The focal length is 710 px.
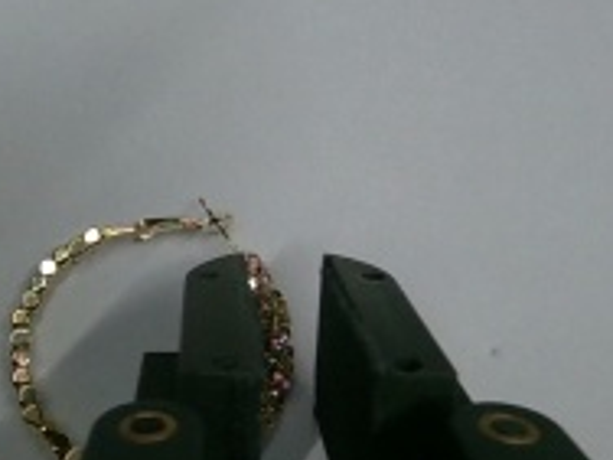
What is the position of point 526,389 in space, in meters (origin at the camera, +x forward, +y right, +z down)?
(0.128, 0.038, 0.028)

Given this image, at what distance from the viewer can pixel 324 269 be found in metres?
0.10

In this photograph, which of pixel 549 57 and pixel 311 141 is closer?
pixel 311 141

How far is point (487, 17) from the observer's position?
15.5 centimetres

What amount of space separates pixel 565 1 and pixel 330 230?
0.08 m

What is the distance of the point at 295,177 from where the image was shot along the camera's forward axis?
0.429 feet

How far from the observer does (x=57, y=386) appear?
10.7 cm

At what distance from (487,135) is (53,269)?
0.09 m

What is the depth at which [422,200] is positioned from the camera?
136 millimetres

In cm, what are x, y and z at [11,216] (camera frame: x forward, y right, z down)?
(11.5, -5.0, -0.2)

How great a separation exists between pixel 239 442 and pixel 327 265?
33mm

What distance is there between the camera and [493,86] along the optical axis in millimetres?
149

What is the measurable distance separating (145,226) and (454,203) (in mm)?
58

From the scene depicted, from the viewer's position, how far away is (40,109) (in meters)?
0.12

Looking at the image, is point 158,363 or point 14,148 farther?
point 14,148

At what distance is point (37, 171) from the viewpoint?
11.9cm

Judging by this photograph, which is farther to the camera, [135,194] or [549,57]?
[549,57]

